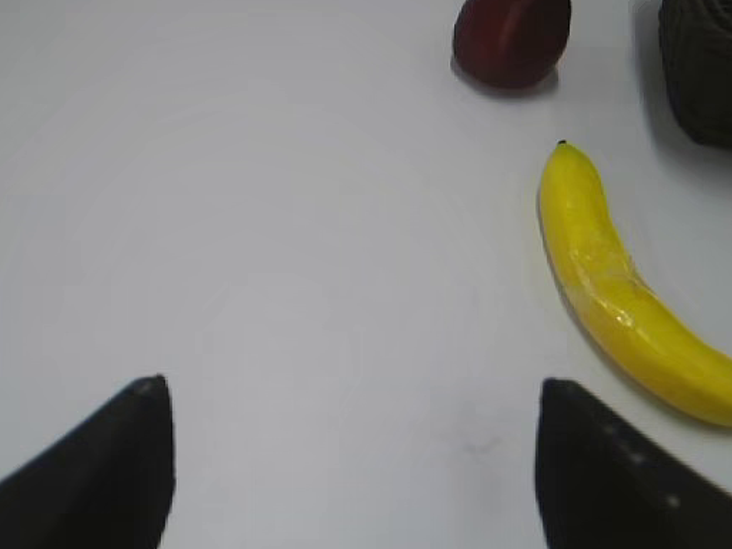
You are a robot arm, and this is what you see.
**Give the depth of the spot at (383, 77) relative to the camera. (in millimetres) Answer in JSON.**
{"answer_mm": 536}

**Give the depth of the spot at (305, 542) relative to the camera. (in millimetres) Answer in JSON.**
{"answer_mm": 334}

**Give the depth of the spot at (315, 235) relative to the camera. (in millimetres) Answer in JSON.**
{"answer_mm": 442}

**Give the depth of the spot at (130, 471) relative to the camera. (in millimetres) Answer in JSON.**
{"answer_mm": 99}

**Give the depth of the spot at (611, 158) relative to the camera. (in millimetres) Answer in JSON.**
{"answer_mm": 492}

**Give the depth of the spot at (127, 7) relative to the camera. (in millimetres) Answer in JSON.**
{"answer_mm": 572}

